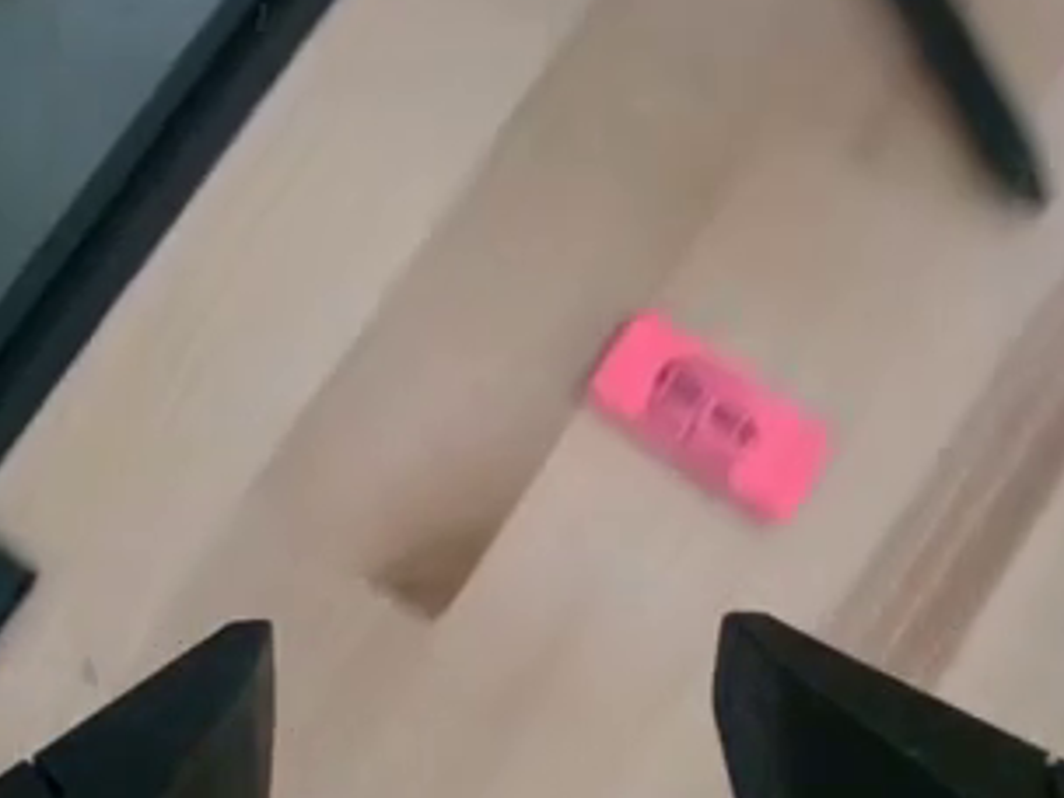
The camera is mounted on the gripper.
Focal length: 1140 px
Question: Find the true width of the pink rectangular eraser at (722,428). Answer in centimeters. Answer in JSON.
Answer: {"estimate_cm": 2.3}

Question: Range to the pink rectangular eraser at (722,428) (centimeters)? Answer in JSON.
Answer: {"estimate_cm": 23.2}

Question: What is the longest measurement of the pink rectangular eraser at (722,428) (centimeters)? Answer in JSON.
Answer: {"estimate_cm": 4.9}

